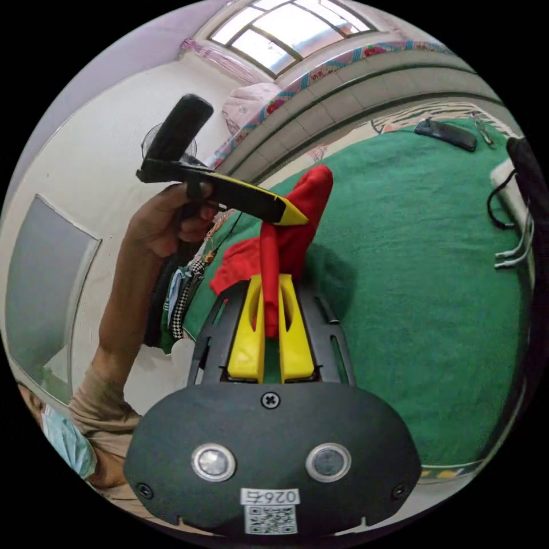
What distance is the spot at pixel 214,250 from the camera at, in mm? 888 millimetres
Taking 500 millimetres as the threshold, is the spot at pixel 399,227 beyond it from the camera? No
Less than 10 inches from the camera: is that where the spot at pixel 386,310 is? Yes
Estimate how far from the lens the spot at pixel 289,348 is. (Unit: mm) 69 millimetres
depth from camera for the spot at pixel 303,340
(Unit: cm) 7.3 centimetres
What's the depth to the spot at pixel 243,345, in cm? 7.0 centimetres
